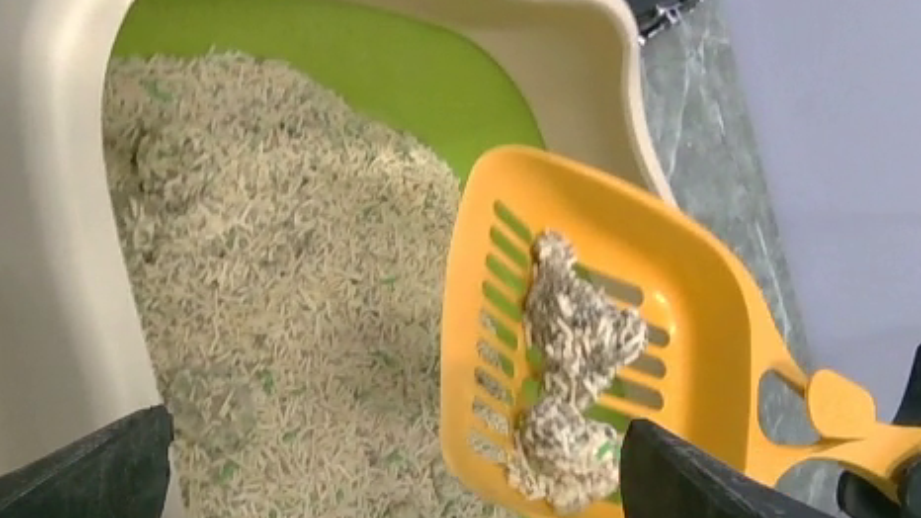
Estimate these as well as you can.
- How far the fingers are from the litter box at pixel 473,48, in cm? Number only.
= 25.4
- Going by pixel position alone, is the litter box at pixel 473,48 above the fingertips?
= yes
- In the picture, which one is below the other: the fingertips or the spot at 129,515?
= the spot at 129,515
